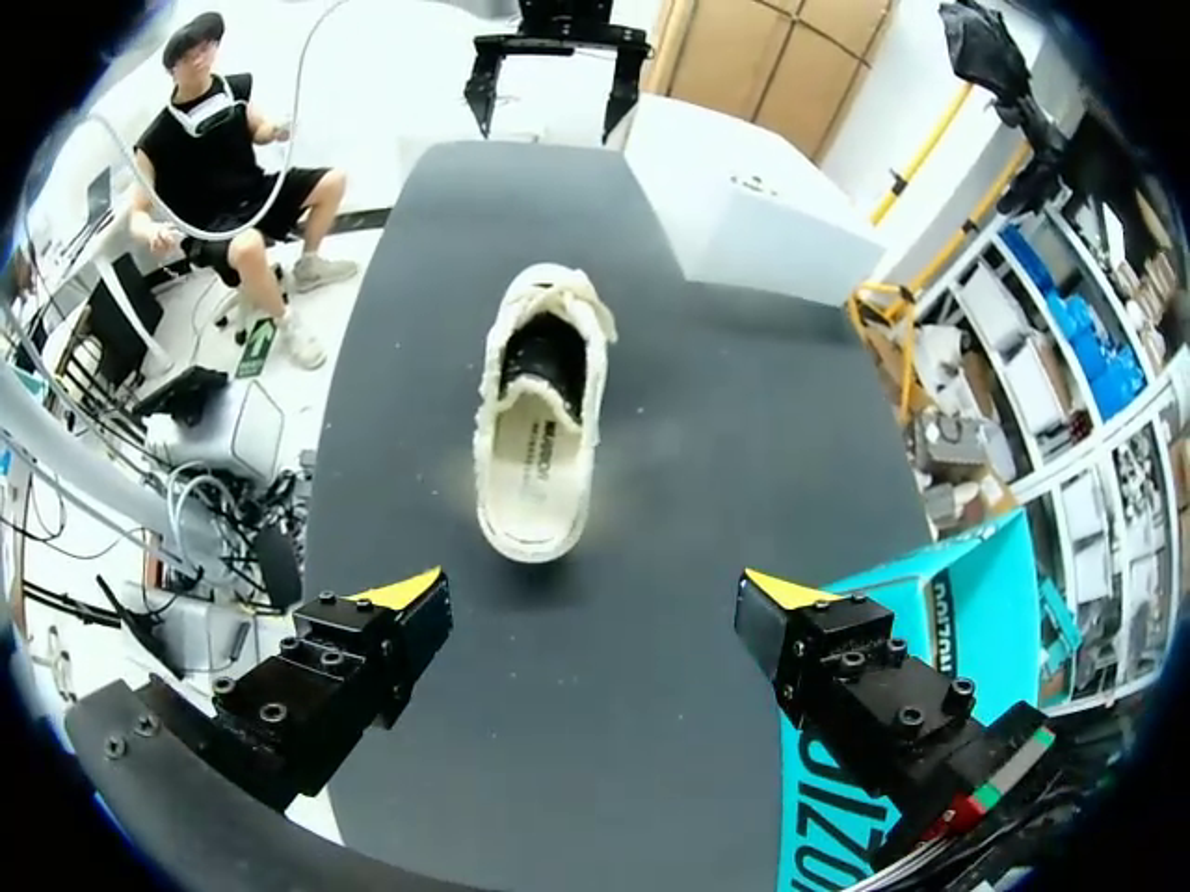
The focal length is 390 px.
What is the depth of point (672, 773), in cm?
21.6
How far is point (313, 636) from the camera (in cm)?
6.3
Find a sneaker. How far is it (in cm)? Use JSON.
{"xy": [536, 419], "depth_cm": 28.1}
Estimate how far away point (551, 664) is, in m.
0.242
